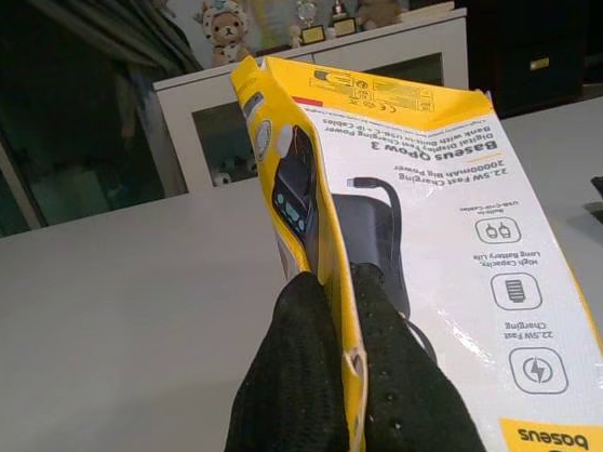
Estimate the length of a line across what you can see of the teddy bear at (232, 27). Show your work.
Physical span ≈ 12.0 cm
Endpoints: (207, 37), (248, 21)
Apparent span = √((248 - 207)² + (37 - 21)²) = 44 px
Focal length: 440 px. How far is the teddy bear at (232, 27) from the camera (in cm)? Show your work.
Depth = focal length · physical span / apparent span = 440 · 12.0 / 44 = 120.0 cm
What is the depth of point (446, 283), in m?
0.13
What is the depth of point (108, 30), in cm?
119.9
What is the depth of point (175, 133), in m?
1.02
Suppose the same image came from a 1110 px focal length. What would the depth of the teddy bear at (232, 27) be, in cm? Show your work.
Depth = focal length · physical span / apparent span = 1110 · 12.0 / 44 = 302.7 cm
